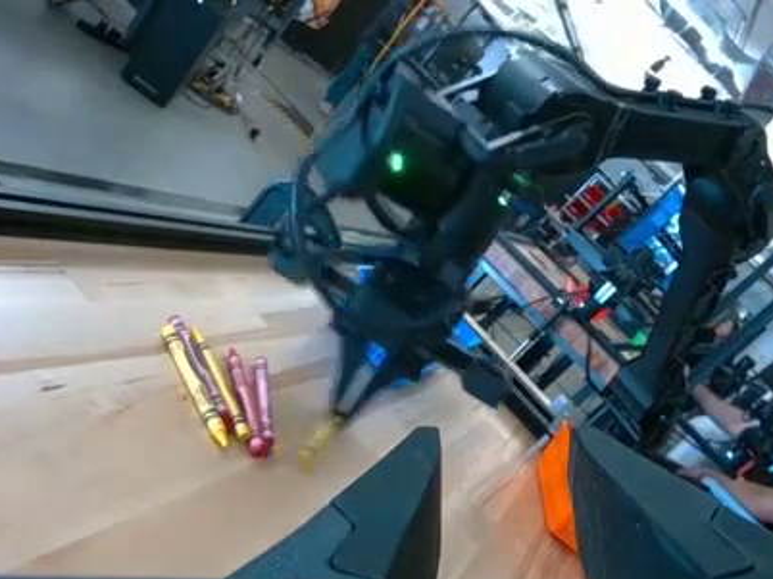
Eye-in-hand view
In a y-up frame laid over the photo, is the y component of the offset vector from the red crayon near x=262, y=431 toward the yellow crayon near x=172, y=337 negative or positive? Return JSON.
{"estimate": "positive"}
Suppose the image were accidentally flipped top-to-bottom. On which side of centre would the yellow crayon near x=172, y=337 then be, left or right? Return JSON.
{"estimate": "left"}
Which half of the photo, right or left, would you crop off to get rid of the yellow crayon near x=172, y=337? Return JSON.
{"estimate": "left"}
